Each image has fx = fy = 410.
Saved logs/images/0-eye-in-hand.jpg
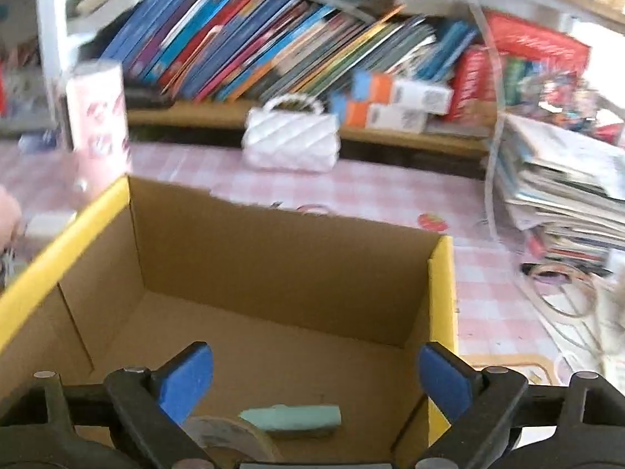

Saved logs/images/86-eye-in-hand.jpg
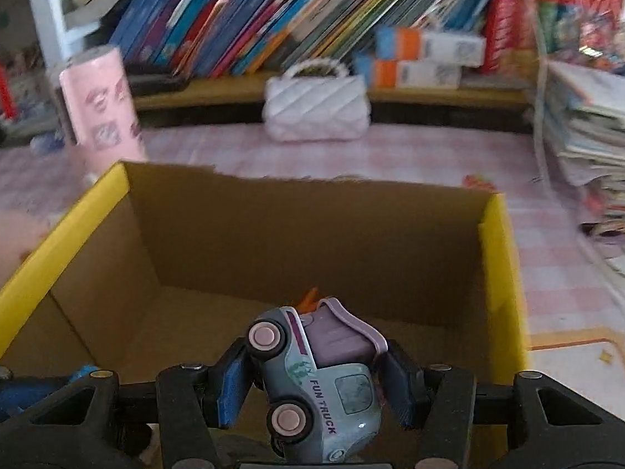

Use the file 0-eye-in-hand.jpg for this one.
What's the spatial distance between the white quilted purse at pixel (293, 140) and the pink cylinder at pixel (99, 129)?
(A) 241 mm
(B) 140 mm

A

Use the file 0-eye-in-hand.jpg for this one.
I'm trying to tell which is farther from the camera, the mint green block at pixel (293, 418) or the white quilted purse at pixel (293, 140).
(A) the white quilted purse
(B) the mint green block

A

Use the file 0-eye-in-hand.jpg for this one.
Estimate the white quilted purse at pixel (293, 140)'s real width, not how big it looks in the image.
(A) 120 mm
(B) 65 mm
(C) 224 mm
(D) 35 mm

A

